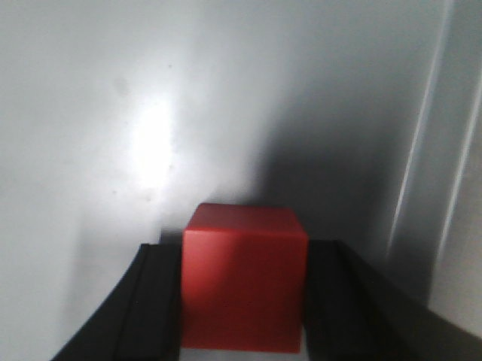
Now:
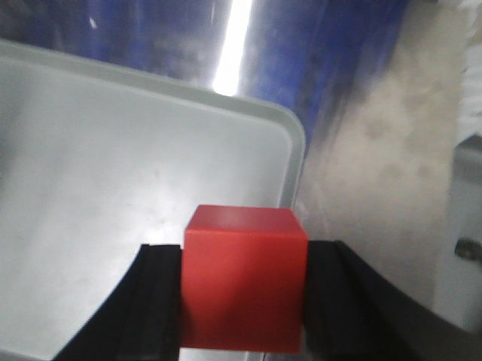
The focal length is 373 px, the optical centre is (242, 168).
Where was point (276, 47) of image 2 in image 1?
out of view
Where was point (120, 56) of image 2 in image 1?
out of view
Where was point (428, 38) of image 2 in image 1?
out of view
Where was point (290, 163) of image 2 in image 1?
[441, 36]
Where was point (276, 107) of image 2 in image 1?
out of view
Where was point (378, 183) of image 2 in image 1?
out of view
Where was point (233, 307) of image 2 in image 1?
moved
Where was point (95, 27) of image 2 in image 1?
out of view
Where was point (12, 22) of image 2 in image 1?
out of view
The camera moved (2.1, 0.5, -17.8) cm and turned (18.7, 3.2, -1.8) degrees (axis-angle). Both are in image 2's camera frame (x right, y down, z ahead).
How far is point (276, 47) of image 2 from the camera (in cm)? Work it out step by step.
Same point in image 1: out of view, so can't triangulate
Depth by eye ≈ 35.4 cm
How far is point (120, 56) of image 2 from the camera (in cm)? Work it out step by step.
Same point in image 1: out of view, so can't triangulate
Depth by eye ≈ 34.1 cm
